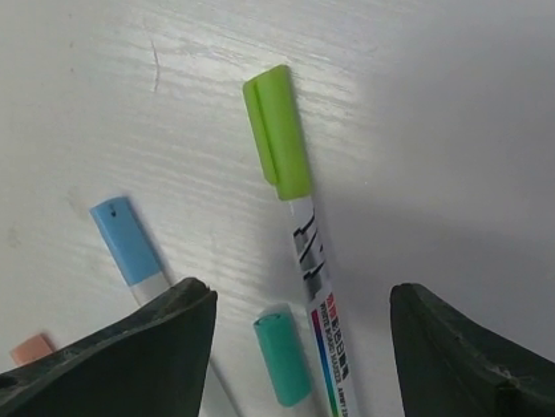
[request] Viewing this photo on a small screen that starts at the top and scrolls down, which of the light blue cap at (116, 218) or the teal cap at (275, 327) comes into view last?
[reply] the teal cap
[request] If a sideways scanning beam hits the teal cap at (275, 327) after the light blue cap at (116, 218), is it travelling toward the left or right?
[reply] right
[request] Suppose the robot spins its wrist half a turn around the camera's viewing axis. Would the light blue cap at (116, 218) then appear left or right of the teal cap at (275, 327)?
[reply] right
